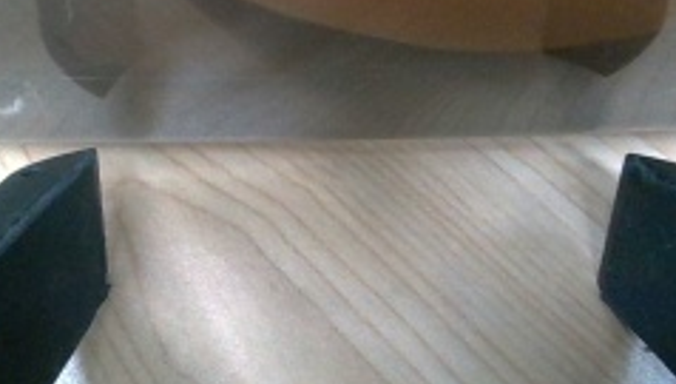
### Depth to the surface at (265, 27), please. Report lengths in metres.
approximately 0.073 metres

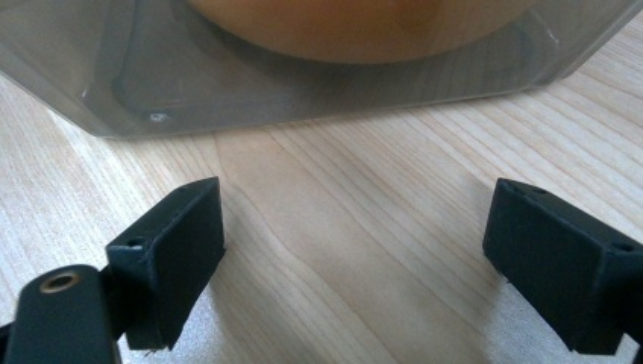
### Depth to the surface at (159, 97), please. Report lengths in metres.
approximately 0.099 metres

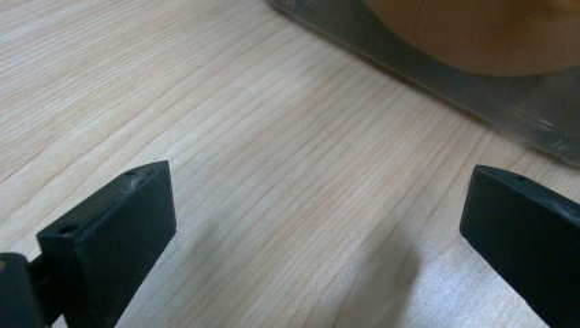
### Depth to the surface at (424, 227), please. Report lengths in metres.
approximately 0.115 metres

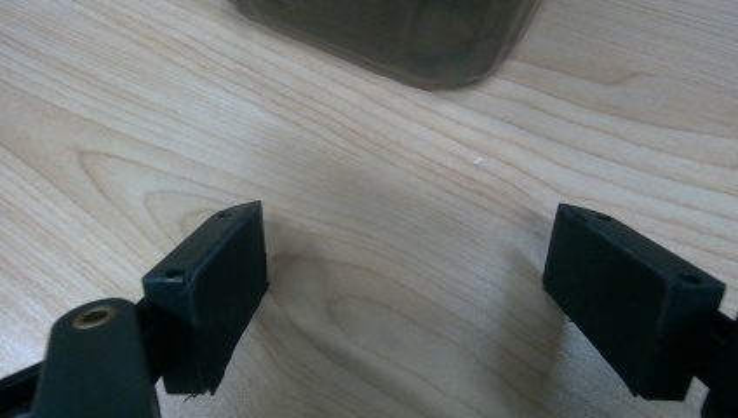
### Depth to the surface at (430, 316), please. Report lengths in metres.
approximately 0.098 metres

